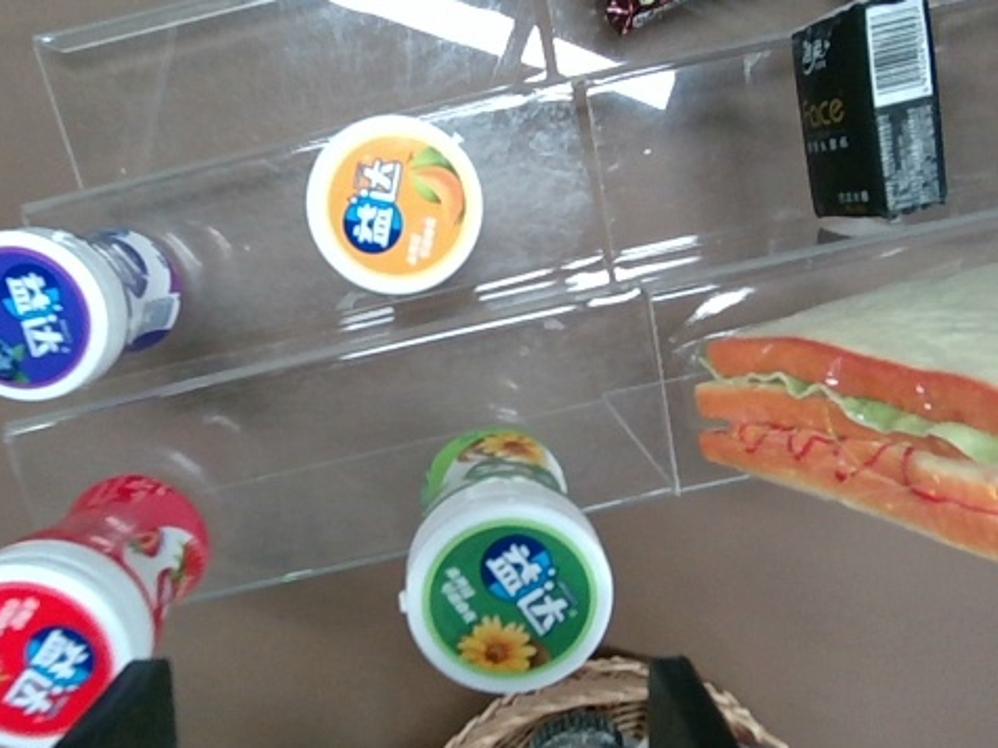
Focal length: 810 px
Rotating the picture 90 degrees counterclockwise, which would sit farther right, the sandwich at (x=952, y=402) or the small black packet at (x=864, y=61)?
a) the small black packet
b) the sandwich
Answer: b
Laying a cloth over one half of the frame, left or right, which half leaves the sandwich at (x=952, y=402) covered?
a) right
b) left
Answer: a
